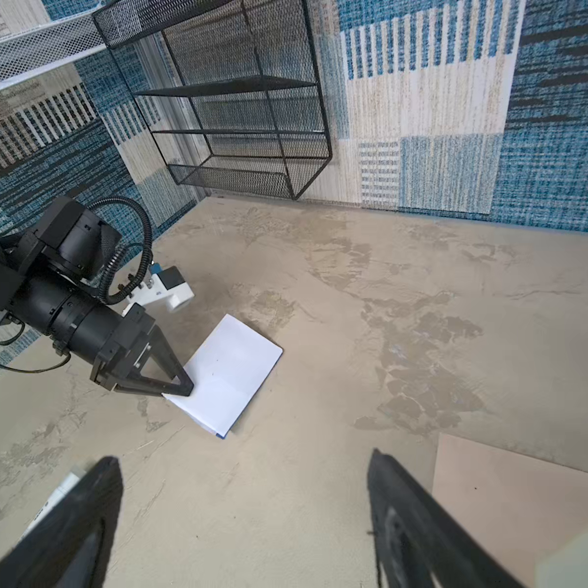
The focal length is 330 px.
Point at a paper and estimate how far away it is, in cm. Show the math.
Position in the image: (230, 366)
Opposite edges: (192, 418), (254, 331)
Apparent size = sqrt((254 - 192)^2 + (418 - 331)^2) = 107 px
Physical size: about 12.6 cm
Distance = focal length * physical size / apparent size = 330 * 12.6 / 107 = 38.9 cm
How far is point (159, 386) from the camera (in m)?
0.35
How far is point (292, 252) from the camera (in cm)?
56.0
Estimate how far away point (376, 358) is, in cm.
37.3
